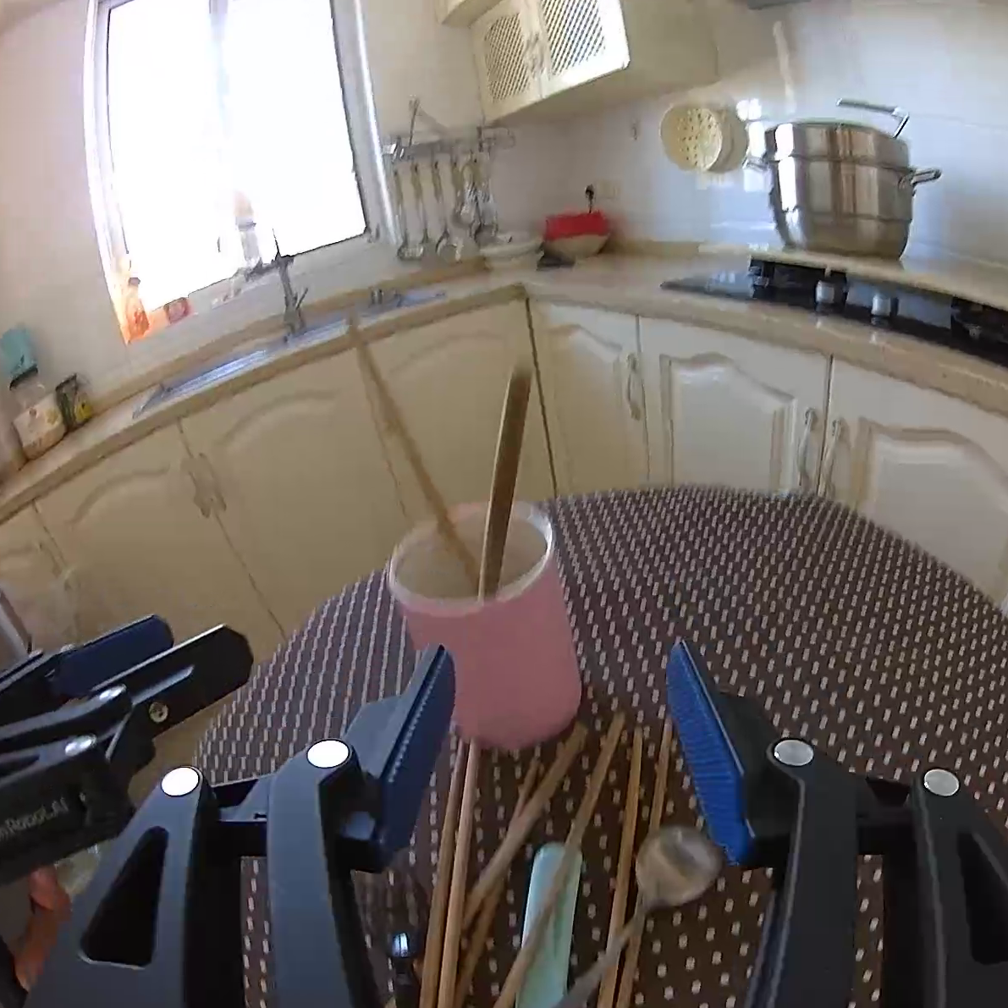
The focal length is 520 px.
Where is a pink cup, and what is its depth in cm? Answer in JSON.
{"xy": [503, 652], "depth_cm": 22.4}
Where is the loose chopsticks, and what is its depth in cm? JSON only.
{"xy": [455, 884], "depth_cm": 19.4}
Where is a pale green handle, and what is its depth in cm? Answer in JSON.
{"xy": [548, 956], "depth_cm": 16.2}
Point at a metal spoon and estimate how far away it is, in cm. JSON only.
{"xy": [676, 858], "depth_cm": 19.7}
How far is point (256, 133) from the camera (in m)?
1.109
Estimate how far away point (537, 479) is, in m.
1.464
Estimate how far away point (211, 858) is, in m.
0.053
